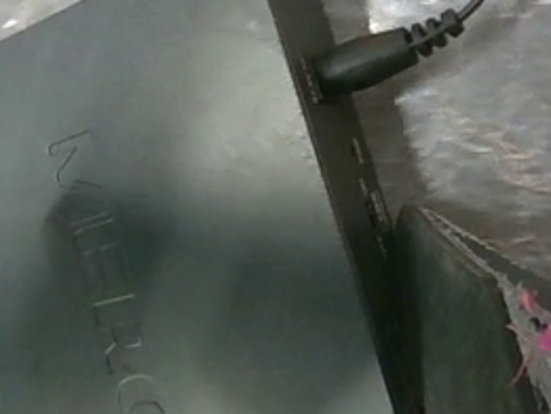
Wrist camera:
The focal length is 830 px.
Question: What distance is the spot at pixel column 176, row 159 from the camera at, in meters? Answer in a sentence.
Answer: The estimated depth of the spot at pixel column 176, row 159 from the camera is 0.152 m.

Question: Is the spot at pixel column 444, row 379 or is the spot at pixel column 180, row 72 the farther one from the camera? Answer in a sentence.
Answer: For the spot at pixel column 444, row 379 versus the spot at pixel column 180, row 72, the deeper object is the spot at pixel column 180, row 72.

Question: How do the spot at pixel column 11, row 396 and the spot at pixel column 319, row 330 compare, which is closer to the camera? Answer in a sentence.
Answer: Between the spot at pixel column 319, row 330 and the spot at pixel column 11, row 396, the nearer to the camera turns out to be the spot at pixel column 319, row 330.

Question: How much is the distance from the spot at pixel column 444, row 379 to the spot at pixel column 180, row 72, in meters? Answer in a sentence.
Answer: The spot at pixel column 444, row 379 and the spot at pixel column 180, row 72 sit about 0.069 m from each other.

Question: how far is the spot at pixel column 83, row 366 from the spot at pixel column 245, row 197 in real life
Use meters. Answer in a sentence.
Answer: From the spot at pixel column 245, row 197 to the spot at pixel column 83, row 366 it is 0.053 m.

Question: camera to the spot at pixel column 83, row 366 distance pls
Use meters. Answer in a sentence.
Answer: In this image, the depth of the spot at pixel column 83, row 366 is roughly 0.168 m.

